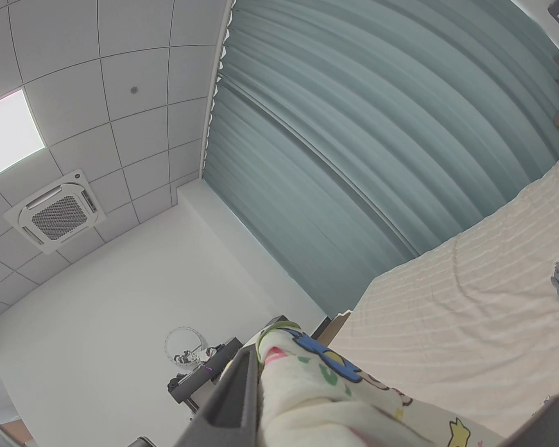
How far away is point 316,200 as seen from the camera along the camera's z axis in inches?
78.52

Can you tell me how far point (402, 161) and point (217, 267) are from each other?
2597 mm

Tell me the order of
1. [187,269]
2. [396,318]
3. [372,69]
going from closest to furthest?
[396,318]
[372,69]
[187,269]

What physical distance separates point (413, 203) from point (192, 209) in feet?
8.96

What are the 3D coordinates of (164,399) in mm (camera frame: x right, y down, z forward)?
(-1345, 2120, 1817)

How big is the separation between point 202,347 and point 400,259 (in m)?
2.45

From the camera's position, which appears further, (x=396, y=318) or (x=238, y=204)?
(x=238, y=204)

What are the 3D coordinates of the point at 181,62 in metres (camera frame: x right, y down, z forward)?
(-0.882, -1.542, 1.601)

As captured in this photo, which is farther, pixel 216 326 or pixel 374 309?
pixel 216 326

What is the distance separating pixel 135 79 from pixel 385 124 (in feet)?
6.65

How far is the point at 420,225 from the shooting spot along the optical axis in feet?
4.68

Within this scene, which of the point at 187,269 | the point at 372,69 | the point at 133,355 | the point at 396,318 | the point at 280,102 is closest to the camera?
the point at 396,318

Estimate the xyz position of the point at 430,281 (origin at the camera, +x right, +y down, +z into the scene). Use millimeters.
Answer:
(771, 281, 933)

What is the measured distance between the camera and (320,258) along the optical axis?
2.33m

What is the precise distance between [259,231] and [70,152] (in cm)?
237.2

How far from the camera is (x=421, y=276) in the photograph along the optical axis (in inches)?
41.69

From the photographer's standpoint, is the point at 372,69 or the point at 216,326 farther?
the point at 216,326

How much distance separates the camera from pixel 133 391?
1728 mm

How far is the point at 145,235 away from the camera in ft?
9.16

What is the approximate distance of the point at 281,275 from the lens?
2861 mm

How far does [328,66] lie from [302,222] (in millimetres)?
1451

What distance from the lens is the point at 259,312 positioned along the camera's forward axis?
2804mm

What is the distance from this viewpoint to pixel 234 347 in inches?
84.63
